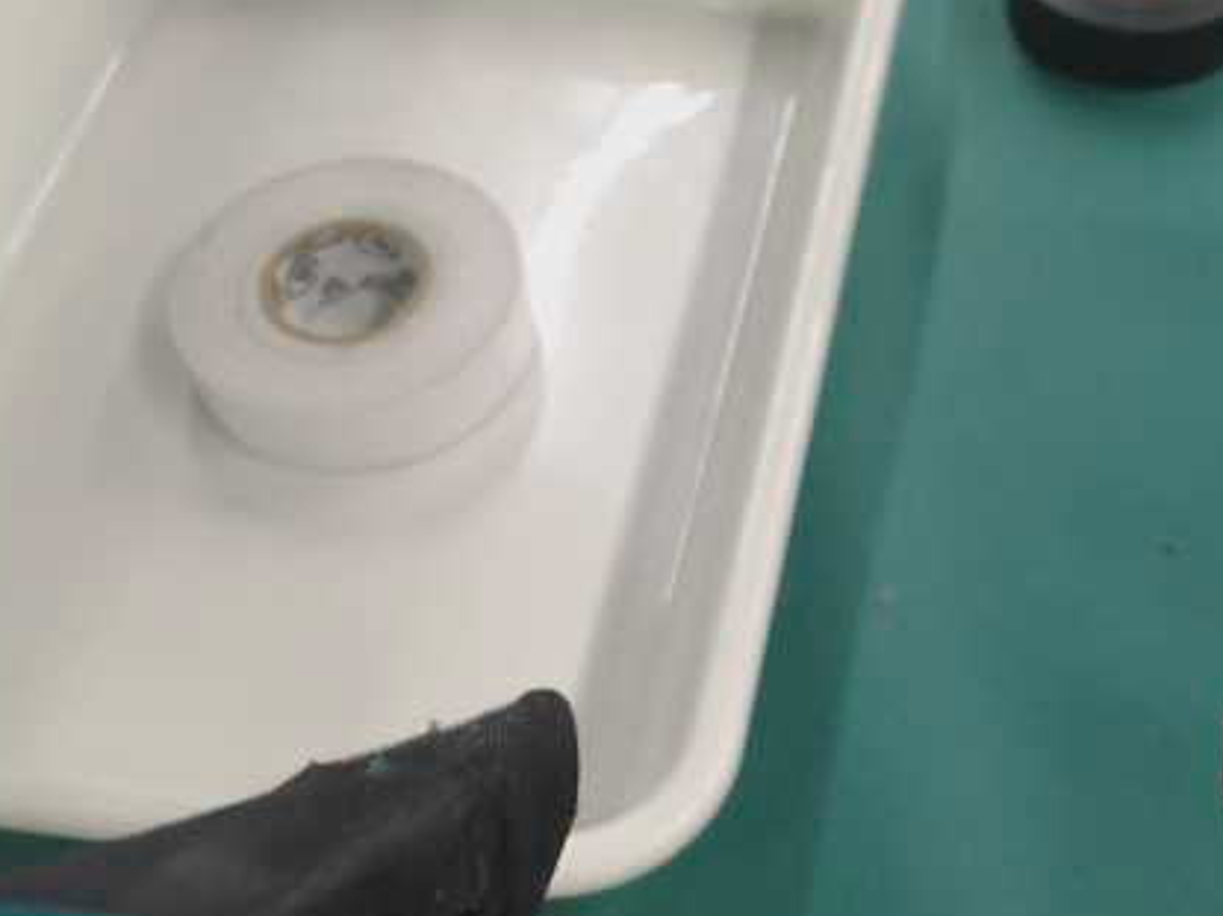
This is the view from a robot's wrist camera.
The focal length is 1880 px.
Input: need width of the white tape roll at (x=349, y=310)
In centimetres, please. Just the number.
Output: 7.3
Input: From this vantage point, how far off is the black tape at (x=1100, y=27), in centimetres? Just the number.
Output: 46.4
Input: Estimate, in the real 3D scene, the distance from the black tape at (x=1100, y=27) to the white tape roll at (x=349, y=310). In centimetres, please. Just the number.
Output: 19.6
